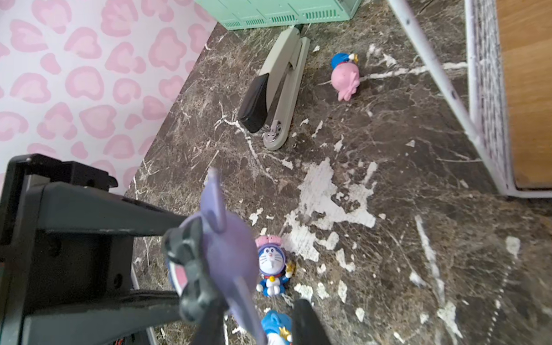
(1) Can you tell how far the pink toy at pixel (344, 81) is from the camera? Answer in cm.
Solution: about 31.1 centimeters
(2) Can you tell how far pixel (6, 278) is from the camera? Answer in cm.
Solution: about 12.5 centimeters
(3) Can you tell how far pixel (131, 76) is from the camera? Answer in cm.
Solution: about 64.4 centimeters
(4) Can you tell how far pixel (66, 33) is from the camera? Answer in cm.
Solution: about 55.3 centimeters
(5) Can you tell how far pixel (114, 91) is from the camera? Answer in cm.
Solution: about 63.6 centimeters
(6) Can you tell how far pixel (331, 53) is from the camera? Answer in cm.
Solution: about 37.1 centimeters
